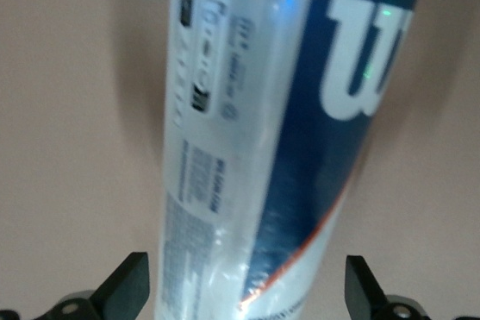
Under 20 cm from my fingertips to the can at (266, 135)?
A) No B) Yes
B)
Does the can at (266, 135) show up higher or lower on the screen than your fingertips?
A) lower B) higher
B)
